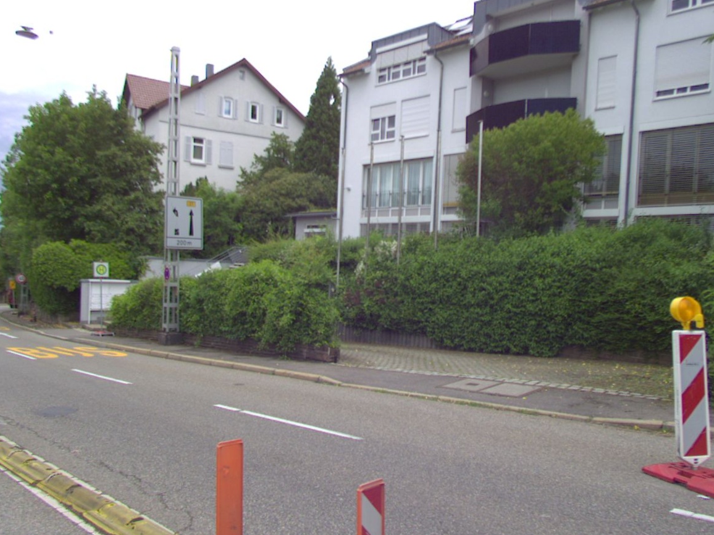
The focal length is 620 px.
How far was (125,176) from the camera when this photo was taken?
3478 cm

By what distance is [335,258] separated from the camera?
2255 cm

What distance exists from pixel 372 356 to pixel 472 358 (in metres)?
2.58

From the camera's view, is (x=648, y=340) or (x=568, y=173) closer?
(x=648, y=340)

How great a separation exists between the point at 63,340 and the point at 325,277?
14.5 metres

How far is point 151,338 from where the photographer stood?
21.4 m

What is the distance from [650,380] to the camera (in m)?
11.0

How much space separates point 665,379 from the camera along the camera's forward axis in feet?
36.0

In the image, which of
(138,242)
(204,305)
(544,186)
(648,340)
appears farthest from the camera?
(138,242)

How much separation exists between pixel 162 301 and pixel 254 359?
22.4ft

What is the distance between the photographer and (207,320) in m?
18.4

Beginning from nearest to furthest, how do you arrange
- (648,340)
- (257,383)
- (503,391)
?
(503,391)
(257,383)
(648,340)

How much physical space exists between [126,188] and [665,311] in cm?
2974

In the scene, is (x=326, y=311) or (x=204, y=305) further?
(x=204, y=305)

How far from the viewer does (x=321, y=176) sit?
41.0 metres

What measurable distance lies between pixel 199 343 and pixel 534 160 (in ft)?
36.5

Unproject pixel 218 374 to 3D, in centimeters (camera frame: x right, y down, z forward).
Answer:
(-302, 228, 1339)

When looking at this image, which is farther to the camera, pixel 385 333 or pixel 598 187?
pixel 598 187

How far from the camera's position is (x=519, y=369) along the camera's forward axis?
13.0 metres

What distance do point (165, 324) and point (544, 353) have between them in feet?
39.7

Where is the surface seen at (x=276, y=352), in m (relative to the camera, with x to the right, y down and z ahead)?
(-2.04, 2.09, 15.50)

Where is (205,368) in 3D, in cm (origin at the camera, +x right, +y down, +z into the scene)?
(-367, 237, 1484)

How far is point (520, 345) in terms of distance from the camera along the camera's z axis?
620 inches
